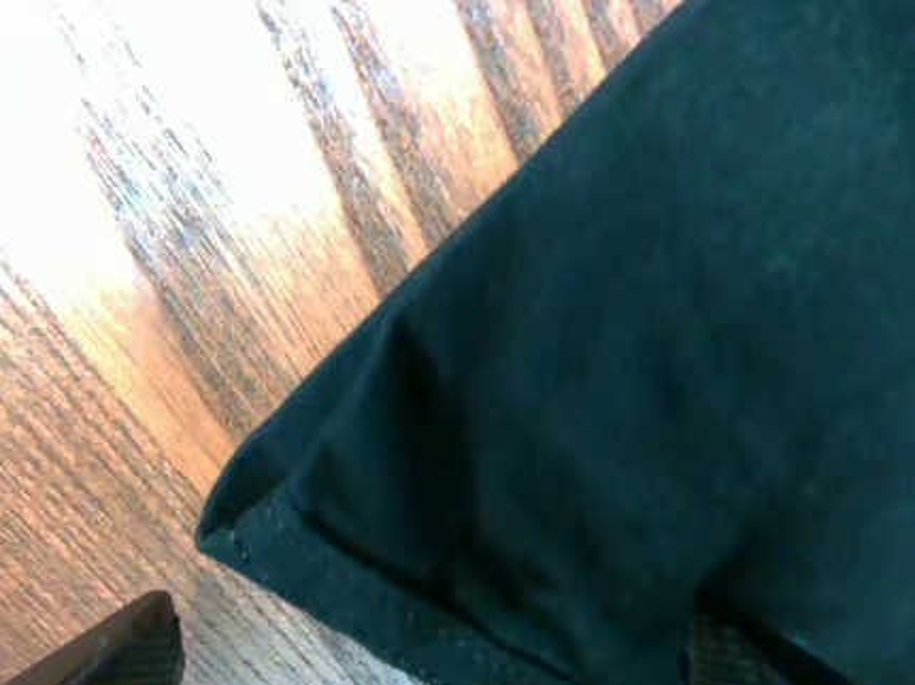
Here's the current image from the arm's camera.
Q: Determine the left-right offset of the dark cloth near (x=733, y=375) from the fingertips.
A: Probably 1.4 inches to the right.
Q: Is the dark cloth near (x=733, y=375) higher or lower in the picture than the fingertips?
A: The dark cloth near (x=733, y=375) is higher in the picture.
